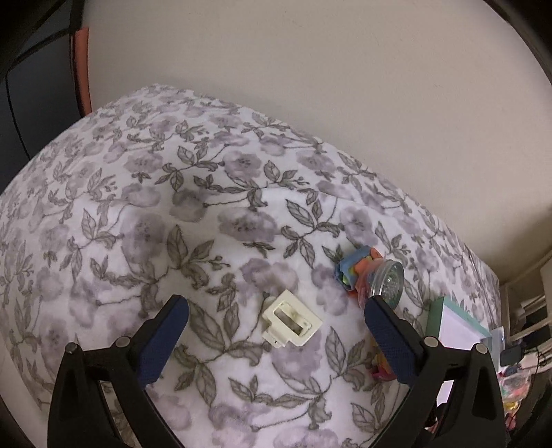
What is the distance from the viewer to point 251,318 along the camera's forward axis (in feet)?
0.680

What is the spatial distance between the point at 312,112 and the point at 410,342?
0.457 m

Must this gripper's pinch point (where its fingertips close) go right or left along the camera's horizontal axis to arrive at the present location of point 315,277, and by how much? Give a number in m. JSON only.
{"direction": "right", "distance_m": 0.049}

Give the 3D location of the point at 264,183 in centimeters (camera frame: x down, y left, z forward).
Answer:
(-8.0, 1.6, 31.2)

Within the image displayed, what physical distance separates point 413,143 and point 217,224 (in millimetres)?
403

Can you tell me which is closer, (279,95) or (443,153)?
(443,153)

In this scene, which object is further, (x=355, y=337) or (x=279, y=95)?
(x=279, y=95)

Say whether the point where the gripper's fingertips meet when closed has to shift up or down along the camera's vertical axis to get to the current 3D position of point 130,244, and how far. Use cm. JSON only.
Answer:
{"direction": "up", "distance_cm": 2.5}

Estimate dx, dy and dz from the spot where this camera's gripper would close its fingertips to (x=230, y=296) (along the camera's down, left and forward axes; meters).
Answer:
(0.028, 0.047, 0.084)

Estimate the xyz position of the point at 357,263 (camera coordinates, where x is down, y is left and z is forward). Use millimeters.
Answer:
(34, -104, 252)

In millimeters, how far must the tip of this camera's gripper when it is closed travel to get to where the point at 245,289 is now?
100

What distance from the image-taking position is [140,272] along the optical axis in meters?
0.201

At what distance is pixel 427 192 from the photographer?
38.1cm

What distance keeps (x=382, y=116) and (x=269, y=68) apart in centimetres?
26.6

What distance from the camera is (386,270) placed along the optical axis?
0.679ft

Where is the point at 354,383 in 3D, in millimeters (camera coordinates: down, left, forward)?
(168, -90, 187)

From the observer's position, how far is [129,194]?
248 mm

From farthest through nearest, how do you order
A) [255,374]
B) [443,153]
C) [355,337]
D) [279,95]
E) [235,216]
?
[279,95] > [443,153] > [235,216] > [355,337] > [255,374]

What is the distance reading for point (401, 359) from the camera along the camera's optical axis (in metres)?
0.065

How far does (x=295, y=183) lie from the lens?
328 millimetres

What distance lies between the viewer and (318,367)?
0.193m

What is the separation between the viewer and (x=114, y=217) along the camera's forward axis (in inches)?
8.62

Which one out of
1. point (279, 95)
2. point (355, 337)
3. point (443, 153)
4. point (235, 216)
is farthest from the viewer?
point (279, 95)

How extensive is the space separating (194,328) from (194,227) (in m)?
0.114

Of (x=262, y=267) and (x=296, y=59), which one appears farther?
(x=296, y=59)

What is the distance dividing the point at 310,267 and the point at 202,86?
0.545 metres

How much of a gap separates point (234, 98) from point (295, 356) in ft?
1.798
